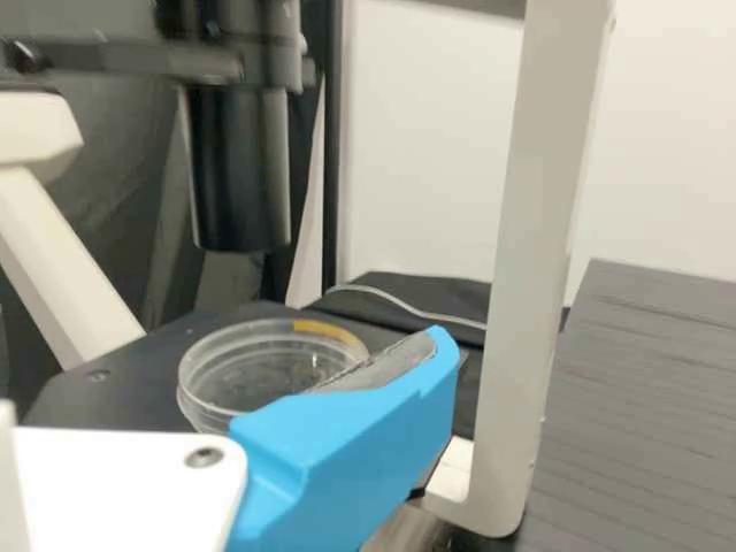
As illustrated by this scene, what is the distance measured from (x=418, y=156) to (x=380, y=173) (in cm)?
8.5

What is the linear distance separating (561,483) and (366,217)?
83.4 centimetres

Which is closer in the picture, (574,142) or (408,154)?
(574,142)

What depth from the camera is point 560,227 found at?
172mm

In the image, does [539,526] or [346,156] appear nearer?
[539,526]

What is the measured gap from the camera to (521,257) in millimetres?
180

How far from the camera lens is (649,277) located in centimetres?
60.1

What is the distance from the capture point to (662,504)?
0.244 metres

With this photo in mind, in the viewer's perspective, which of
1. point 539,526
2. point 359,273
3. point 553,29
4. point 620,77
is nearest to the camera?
point 553,29

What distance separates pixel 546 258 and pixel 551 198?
20 mm

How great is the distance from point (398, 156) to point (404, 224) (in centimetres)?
13.1

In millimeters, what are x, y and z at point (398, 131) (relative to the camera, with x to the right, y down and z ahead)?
(58, -272, 981)

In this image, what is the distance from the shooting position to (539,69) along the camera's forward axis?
16.1 centimetres

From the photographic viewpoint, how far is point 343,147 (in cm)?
103.9

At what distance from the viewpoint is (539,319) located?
184 mm

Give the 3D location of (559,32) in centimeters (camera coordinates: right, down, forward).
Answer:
(5.7, -7.2, 15.6)

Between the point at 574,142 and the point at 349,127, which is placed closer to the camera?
the point at 574,142

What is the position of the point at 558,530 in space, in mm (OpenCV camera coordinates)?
(83, 111, 226)

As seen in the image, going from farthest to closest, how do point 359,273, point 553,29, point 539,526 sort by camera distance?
1. point 359,273
2. point 539,526
3. point 553,29

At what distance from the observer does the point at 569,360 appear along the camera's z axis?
38.4 centimetres

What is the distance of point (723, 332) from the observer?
45.2 cm

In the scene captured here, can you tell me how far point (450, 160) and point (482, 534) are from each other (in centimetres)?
80.2

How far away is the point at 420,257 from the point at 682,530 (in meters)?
0.810
